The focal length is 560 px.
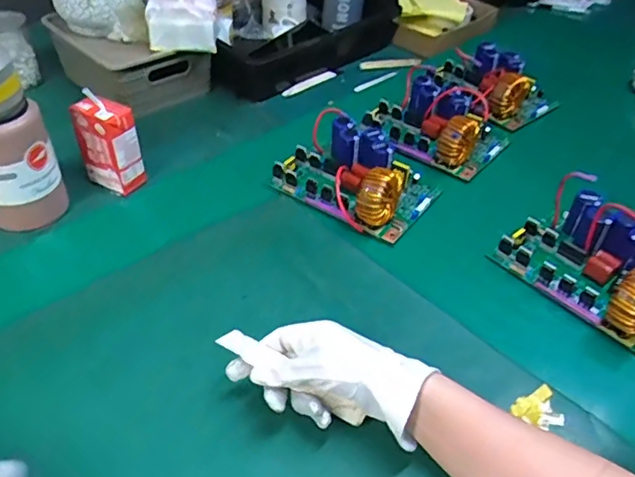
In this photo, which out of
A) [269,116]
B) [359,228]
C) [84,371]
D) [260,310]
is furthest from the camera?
[269,116]

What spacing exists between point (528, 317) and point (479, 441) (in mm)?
207

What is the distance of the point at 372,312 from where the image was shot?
0.578 m

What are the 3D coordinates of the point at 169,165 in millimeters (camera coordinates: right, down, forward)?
(-200, -99, 753)

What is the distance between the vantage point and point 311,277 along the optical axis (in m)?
0.612

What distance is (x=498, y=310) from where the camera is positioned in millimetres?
587

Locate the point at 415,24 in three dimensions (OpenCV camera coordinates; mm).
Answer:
(184, -403, 1048)

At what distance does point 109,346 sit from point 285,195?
0.945 feet

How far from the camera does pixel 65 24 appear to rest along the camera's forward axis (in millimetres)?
852

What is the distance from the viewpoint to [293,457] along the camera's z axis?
1.438 ft

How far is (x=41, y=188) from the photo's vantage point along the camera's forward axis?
625mm

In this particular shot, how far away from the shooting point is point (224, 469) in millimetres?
431

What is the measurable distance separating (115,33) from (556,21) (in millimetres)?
1045

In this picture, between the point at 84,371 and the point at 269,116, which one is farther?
the point at 269,116

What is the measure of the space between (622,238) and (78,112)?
639 mm

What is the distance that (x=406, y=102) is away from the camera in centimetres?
86.4

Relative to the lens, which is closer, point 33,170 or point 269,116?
point 33,170

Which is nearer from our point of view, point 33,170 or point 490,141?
point 33,170

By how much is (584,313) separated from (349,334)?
0.281m

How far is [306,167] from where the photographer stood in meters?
0.744

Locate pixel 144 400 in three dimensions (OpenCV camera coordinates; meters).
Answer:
(-0.150, 0.140, 0.481)

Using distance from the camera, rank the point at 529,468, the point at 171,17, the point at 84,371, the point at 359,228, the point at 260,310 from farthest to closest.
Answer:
the point at 171,17 → the point at 359,228 → the point at 260,310 → the point at 84,371 → the point at 529,468

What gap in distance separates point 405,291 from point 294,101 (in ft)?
1.406
